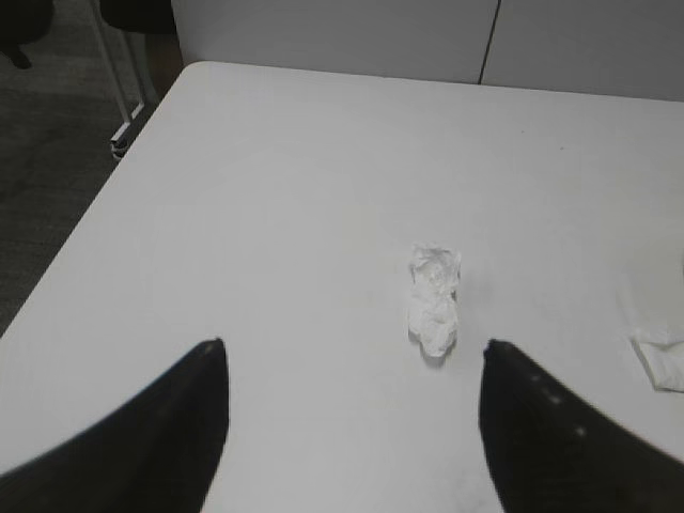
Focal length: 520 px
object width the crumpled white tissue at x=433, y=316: 37 millimetres
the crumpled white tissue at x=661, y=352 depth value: 412 millimetres
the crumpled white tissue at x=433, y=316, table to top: 26 millimetres
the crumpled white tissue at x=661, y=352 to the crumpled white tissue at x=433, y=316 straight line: 179 millimetres
